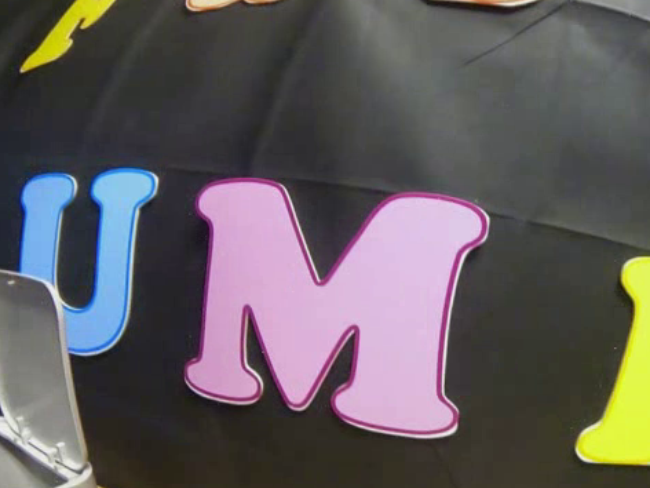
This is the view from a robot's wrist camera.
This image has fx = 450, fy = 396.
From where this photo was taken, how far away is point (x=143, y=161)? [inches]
22.8

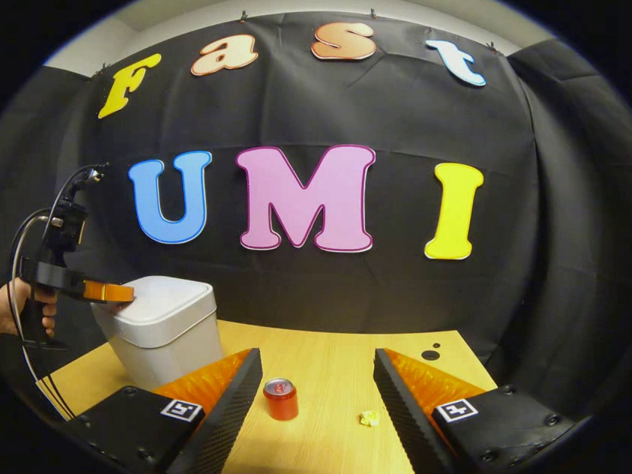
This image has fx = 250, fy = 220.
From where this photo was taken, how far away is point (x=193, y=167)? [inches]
23.8

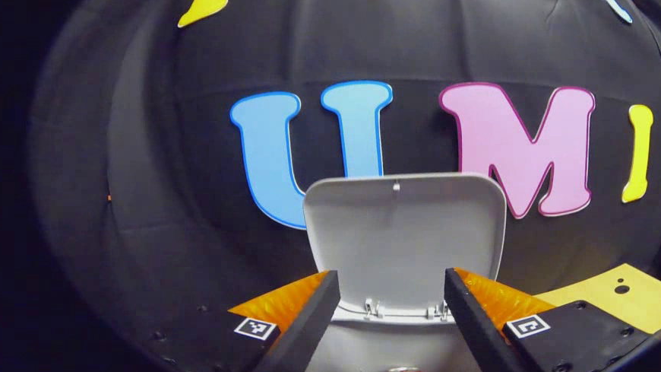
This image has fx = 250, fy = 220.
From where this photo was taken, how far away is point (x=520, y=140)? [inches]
12.9

